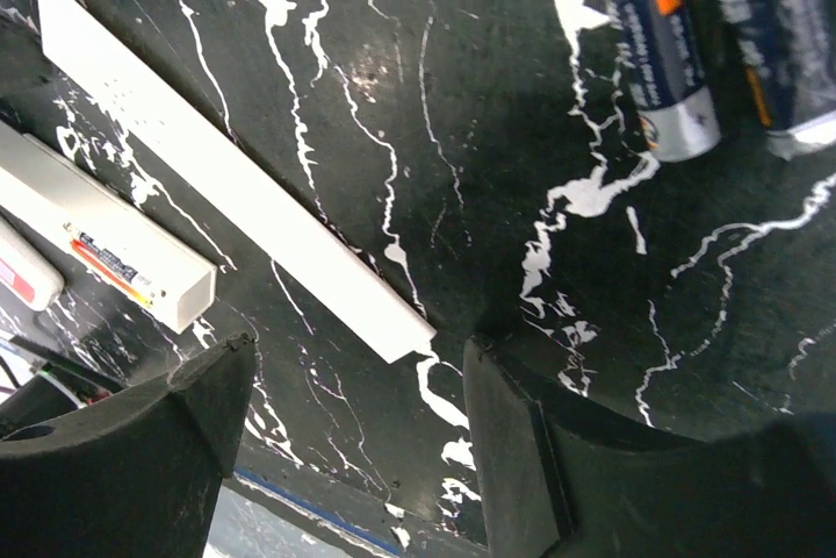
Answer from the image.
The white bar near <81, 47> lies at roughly 153 mm from the camera.
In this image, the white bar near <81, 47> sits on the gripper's left.
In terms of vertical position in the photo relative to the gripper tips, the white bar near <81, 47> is further up.
